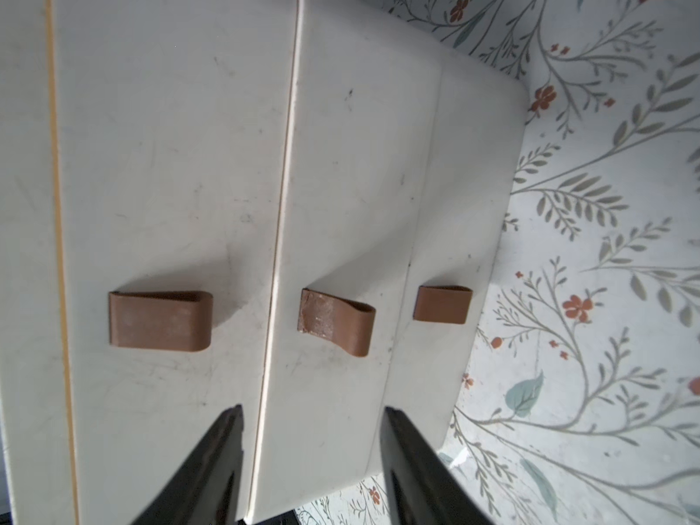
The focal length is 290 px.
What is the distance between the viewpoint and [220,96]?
10.3 centimetres

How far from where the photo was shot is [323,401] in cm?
16.1

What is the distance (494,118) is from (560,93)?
0.04 metres

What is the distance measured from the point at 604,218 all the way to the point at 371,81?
13.5 cm

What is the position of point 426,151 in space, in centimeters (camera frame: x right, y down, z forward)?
(3.7, -5.3, 15.4)

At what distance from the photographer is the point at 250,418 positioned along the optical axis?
5.61 inches

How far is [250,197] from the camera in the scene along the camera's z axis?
11.7 centimetres

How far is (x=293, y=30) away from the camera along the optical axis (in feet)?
0.36

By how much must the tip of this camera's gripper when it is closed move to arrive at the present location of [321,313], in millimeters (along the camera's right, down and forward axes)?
(-3, -27, 42)

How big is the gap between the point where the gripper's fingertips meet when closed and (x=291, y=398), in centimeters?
6.0

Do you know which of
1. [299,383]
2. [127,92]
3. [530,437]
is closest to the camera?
[127,92]

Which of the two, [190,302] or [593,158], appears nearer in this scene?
[190,302]

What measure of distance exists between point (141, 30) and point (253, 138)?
0.150 feet

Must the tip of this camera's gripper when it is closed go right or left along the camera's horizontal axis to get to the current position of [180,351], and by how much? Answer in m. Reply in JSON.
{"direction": "left", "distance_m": 0.055}

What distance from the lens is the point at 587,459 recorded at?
17.0 cm

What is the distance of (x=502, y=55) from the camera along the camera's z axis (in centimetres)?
20.9

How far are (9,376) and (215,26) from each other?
13.4cm

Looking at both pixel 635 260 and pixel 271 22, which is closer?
pixel 271 22

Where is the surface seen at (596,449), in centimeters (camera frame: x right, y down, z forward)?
(12.3, 8.8, 16.7)

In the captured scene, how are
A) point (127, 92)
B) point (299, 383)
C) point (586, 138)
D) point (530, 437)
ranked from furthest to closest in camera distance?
point (530, 437) → point (586, 138) → point (299, 383) → point (127, 92)

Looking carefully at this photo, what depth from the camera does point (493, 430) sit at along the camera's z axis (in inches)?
8.33

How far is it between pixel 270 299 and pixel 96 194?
0.246 feet

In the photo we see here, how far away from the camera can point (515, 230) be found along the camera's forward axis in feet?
0.66

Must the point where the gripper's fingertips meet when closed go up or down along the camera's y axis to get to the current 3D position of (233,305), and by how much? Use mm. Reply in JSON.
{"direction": "up", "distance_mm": 32}

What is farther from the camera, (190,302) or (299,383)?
(299,383)

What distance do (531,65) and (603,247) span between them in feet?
0.36

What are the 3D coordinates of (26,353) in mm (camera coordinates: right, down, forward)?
(-111, 29, 88)
